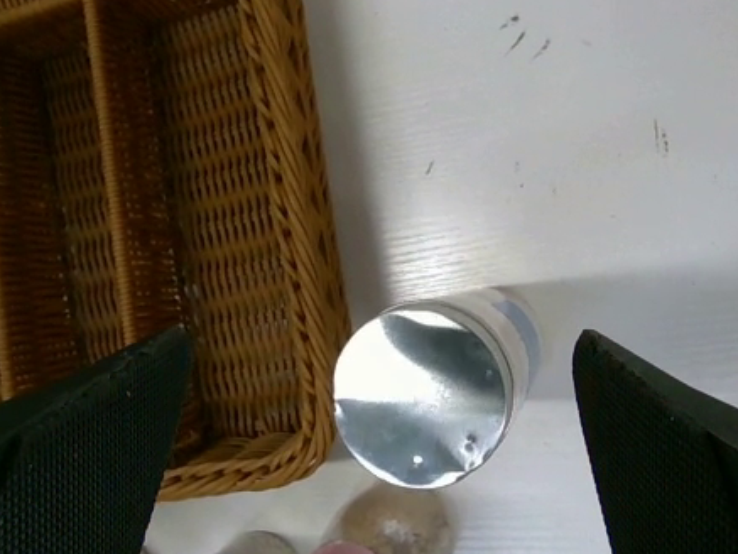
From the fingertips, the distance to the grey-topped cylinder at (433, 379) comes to 5.8 cm.
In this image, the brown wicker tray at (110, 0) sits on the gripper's left.
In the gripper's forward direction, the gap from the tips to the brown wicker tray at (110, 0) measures 25.4 cm.
